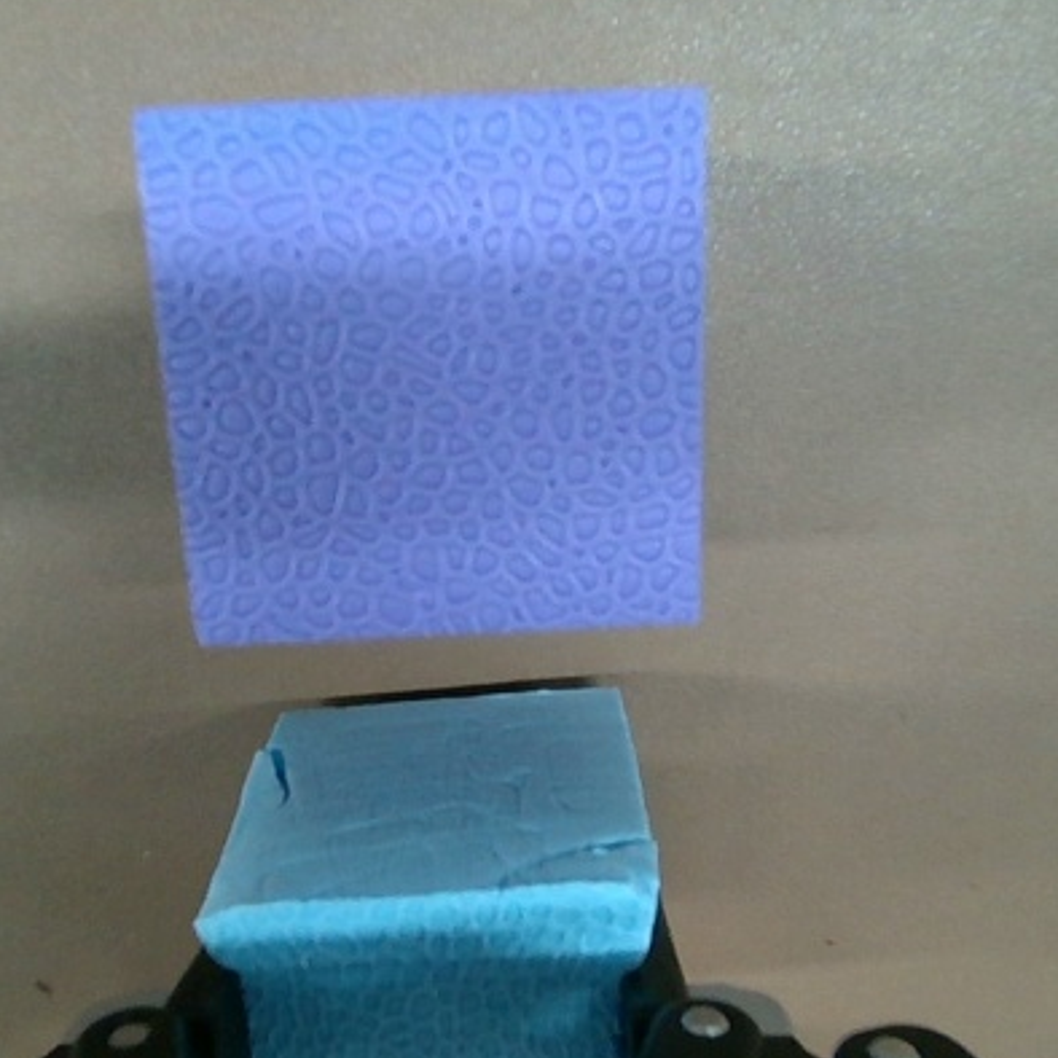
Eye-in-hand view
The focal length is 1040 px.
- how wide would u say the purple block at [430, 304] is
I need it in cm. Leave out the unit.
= 6
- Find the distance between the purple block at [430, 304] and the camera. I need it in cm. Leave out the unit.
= 11
